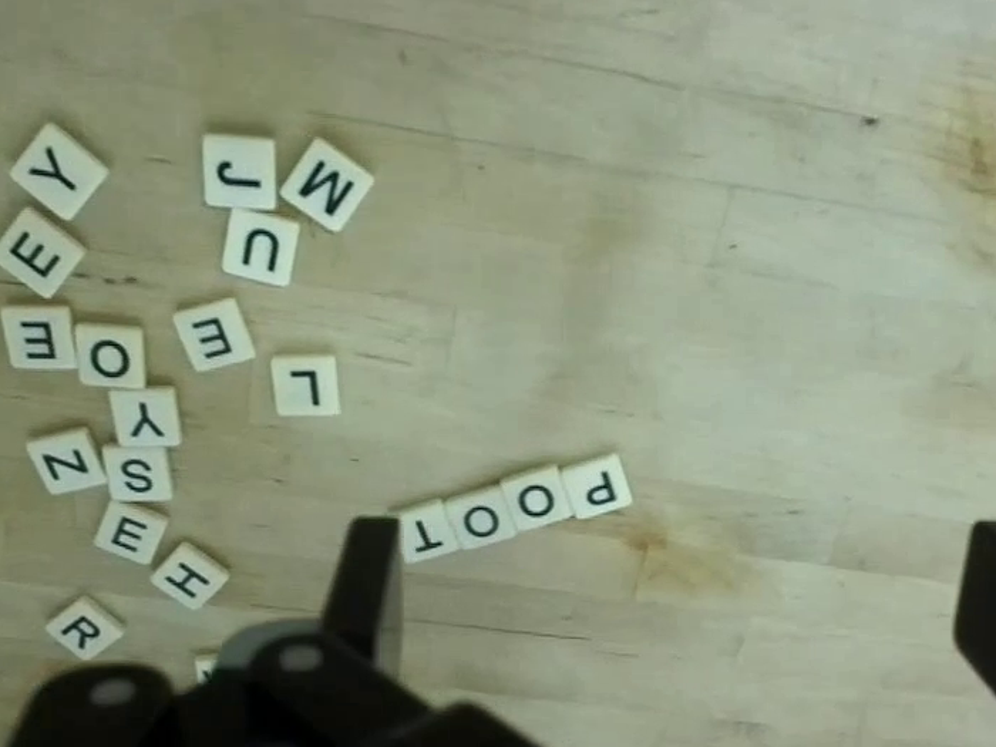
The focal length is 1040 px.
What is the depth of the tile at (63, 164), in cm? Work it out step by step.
True span ≈ 1.9 cm
Endpoints: (37, 199), (80, 144)
Apparent span = √((80 − 37)² + (199 − 144)²) = 70 px
Depth = focal length × true span / apparent span = 1040 × 1.9 / 70 = 28.2 cm
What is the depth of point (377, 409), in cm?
31.2
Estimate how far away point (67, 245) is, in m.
0.281
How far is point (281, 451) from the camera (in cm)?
31.8
